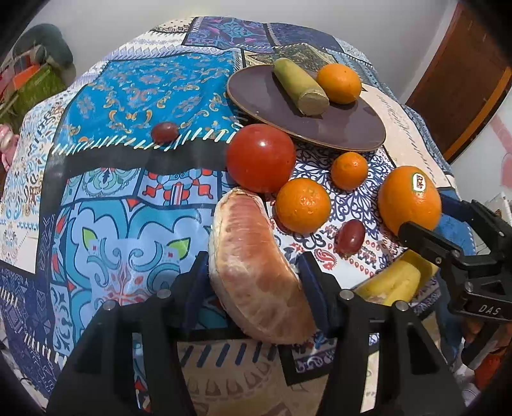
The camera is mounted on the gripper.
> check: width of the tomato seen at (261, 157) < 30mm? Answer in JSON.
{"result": false}
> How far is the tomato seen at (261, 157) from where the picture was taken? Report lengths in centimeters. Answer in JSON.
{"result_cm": 12}
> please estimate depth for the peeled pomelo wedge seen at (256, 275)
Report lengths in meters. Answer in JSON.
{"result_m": 0.10}
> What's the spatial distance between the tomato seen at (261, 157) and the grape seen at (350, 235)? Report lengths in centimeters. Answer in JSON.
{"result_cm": 8}
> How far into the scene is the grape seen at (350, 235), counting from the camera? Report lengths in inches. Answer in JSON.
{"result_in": 5}
